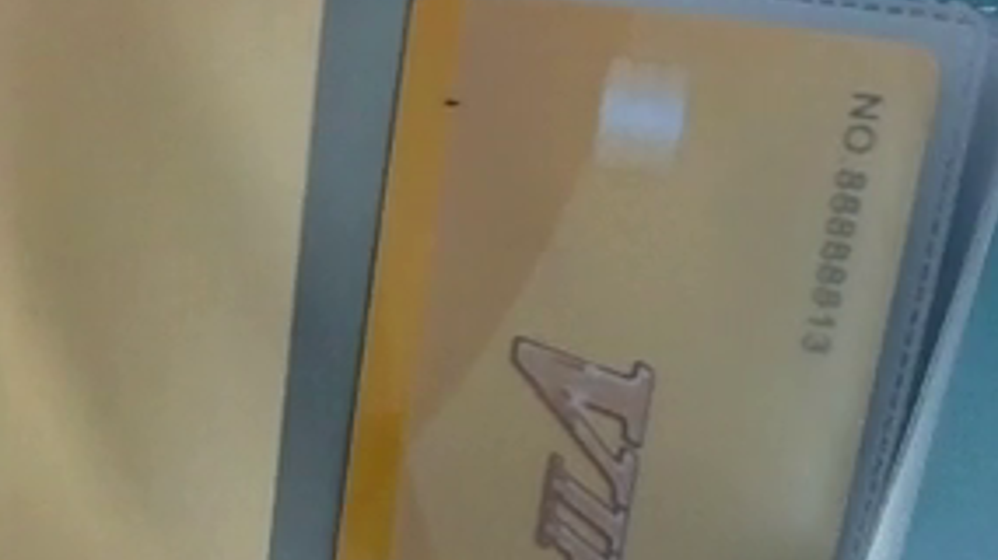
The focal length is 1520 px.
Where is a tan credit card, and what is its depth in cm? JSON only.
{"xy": [656, 159], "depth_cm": 14.1}
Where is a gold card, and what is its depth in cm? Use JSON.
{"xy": [141, 54], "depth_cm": 15.5}
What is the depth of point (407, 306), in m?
0.16
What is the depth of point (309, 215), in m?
0.16
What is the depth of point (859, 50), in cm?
12.9
